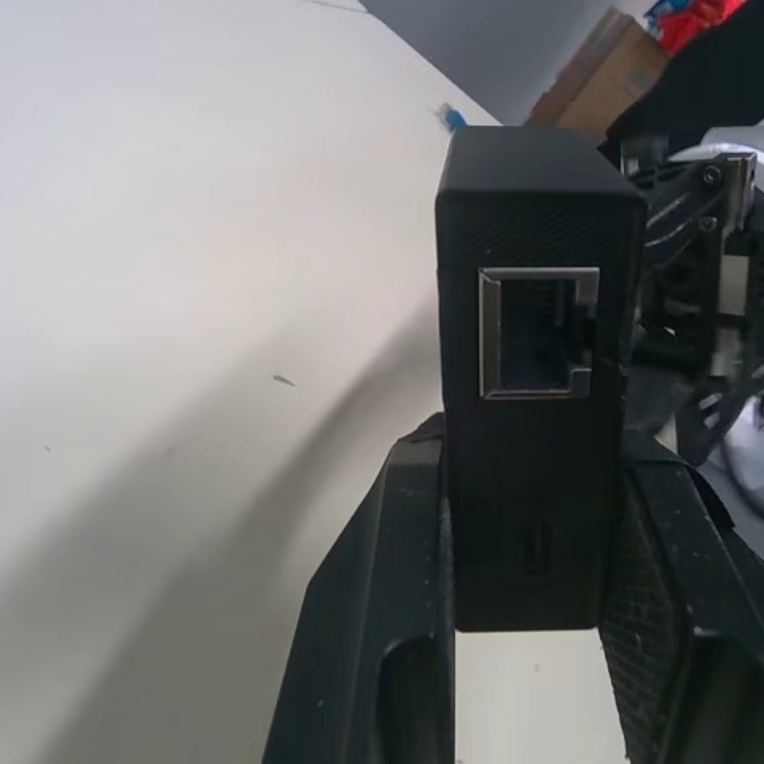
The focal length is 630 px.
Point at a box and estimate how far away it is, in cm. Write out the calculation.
Pixel: (537, 479)
Endpoints: (441, 379), (624, 379)
Size in pixels = 624 - 441 = 183 px
Actual size ≈ 2.1 cm
Distance from the camera = focal length · actual size / size in pixels = 630 · 2.1 / 183 = 7.2 cm
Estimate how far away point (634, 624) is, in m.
0.070
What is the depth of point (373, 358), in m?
0.272
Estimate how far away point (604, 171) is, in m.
0.075
